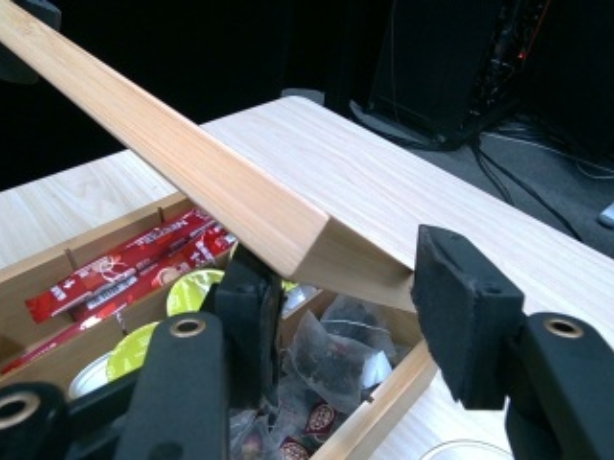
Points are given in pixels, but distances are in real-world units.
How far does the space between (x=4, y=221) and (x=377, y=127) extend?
166.8 cm

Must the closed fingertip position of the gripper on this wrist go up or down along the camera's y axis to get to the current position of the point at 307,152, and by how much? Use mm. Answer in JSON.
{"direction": "up", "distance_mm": 107}

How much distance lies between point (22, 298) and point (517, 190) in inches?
68.94

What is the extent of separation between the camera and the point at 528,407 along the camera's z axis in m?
0.06

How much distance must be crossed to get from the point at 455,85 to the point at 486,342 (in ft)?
5.80

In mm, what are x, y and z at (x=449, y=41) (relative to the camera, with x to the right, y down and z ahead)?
(542, -717, 1565)

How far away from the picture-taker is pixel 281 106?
631mm

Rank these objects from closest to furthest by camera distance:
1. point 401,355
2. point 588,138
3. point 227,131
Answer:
point 401,355 < point 227,131 < point 588,138

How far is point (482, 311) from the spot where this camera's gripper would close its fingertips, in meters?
0.05

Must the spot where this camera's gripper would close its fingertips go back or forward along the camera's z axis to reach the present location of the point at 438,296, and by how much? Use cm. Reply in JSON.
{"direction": "back", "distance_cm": 2.8}

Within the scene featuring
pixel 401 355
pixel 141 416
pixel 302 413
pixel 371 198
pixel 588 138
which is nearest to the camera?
pixel 141 416

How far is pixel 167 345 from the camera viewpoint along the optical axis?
0.207ft

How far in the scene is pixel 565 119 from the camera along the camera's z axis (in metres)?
1.77

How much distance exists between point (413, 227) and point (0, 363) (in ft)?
1.21

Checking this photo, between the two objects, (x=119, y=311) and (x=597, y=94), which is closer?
(x=119, y=311)

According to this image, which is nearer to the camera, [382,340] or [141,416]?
[141,416]

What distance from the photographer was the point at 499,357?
0.07 meters

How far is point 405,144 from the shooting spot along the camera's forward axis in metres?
1.83

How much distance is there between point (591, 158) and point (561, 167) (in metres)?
0.20

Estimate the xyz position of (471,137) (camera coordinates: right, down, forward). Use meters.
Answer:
(0.734, -0.417, 1.852)

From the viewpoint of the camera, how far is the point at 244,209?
7.7 centimetres

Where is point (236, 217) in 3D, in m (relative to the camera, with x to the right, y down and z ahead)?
(-0.013, -0.002, 0.077)

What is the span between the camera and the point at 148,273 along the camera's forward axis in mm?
275

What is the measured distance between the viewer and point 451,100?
1681 millimetres

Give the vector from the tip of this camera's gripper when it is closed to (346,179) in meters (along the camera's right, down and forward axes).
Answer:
(0.037, -0.068, 0.389)

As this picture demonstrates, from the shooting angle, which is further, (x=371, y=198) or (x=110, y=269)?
(x=371, y=198)

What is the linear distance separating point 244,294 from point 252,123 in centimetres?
54.0
